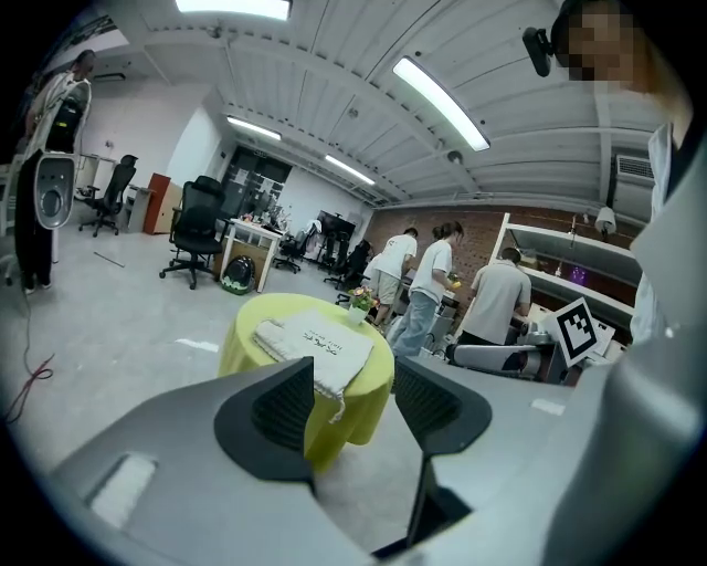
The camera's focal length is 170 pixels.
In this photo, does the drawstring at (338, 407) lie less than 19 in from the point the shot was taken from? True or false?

True.

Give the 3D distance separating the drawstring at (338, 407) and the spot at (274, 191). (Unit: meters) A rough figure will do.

5.15 m.

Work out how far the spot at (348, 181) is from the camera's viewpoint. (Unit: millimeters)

4454 mm.

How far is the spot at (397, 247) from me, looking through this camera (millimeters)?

2082 mm.

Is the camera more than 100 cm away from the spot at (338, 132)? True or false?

True.

